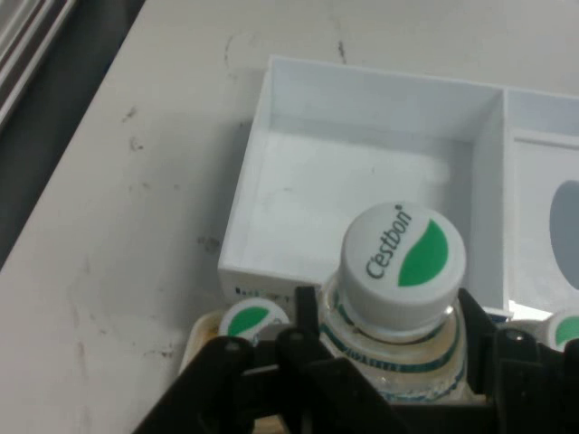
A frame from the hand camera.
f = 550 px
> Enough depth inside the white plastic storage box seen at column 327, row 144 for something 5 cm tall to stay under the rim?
Yep
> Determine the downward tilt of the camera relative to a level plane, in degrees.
63
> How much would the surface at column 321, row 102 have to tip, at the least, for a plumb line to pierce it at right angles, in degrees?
89
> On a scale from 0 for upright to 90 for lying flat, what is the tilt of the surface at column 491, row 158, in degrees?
1
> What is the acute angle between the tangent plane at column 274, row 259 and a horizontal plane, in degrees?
1
